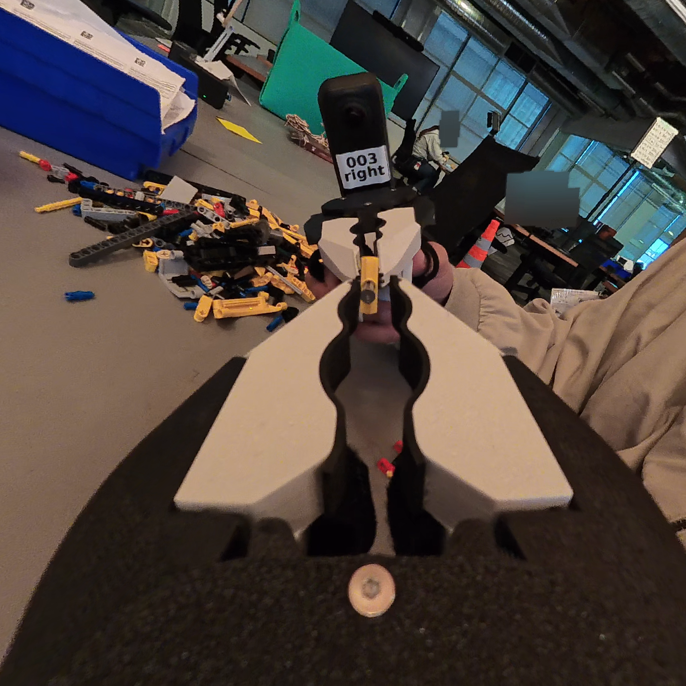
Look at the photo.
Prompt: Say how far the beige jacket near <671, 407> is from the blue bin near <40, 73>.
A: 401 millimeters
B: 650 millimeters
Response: B

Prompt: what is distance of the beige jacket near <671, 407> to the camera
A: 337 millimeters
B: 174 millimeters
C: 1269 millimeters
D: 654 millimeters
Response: A

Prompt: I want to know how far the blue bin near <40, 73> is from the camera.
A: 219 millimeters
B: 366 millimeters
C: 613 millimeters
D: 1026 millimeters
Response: B

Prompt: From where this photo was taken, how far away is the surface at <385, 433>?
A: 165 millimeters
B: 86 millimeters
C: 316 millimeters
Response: C

